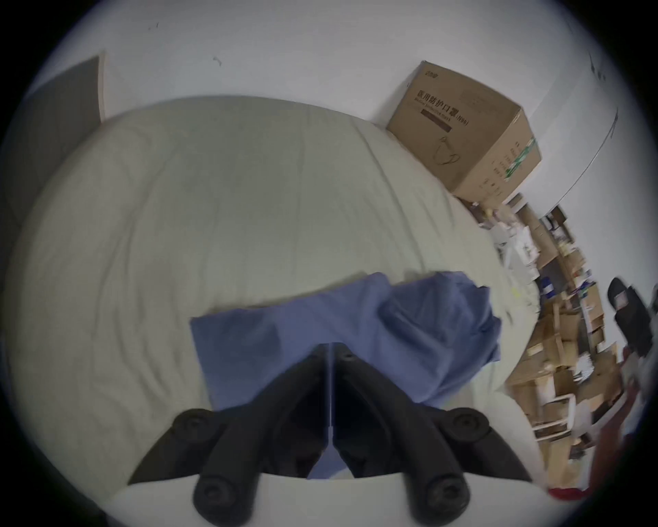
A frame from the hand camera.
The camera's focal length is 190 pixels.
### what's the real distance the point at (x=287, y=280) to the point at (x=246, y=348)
distance from the point at (x=287, y=280) to the point at (x=246, y=348) is roughly 3.5 inches

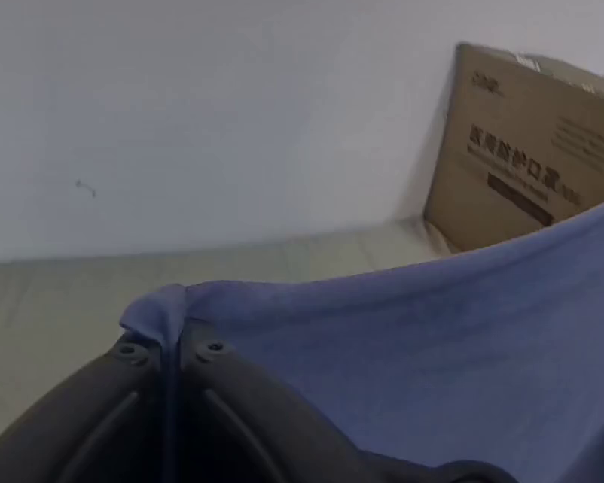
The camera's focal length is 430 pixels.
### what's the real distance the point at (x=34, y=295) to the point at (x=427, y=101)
distance from the point at (x=34, y=295) to the point at (x=427, y=101) is roughly 40.3 inches

